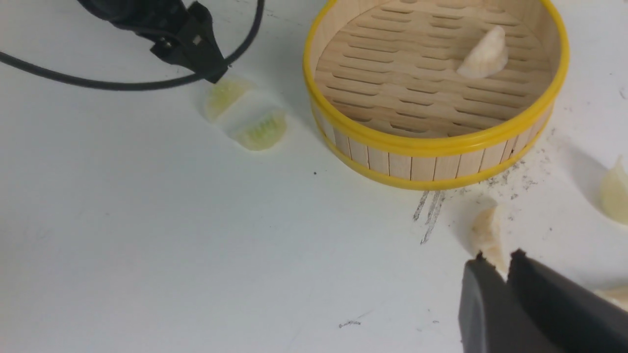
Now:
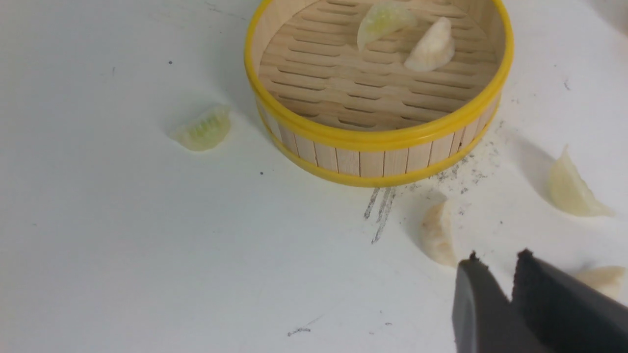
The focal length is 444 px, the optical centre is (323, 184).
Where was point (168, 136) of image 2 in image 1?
[228, 136]
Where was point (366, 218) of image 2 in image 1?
[415, 220]
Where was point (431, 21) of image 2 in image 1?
[485, 29]
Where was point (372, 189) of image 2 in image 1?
[421, 192]
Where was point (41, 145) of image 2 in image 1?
[113, 142]
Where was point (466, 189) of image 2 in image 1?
[516, 195]
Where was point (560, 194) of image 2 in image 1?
[612, 203]
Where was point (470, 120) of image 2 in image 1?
[523, 128]
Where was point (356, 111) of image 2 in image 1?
[409, 116]
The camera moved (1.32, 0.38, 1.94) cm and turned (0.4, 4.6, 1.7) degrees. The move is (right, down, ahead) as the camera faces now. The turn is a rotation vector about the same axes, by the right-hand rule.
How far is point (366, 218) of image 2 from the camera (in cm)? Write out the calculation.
In image 1: (415, 220)
Lens distortion: small
Corrected for the turn = (415, 220) rotated by (-0.4, -4.6, -1.7) degrees = (379, 220)
Parallax in x = 379 − 366 = 13 px
Pixels from centre = 379 − 323 = 56 px
Depth = (focal length × move right − pixels from centre × move ahead) / parallax = (444 × 1.32 − 56 × 1.94) / 13 = (586.08 − 108.64) / 13 = 477.44 / 13 = 36.7 cm
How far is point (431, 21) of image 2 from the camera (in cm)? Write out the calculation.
In image 1: (485, 29)
Lens distortion: small
Corrected for the turn = (485, 29) rotated by (-0.4, -4.6, -1.7) degrees = (441, 32)
Parallax in y = 32 − 21 = 11 px
Pixels from centre = 32 − 184 = -152 px
Depth = (focal length × move down − pixels from centre × move ahead) / parallax = (444 × 0.38 − (-152) × 1.94) / 11 = (168.72 − (-294.88)) / 11 = 463.6 / 11 = 42.1 cm
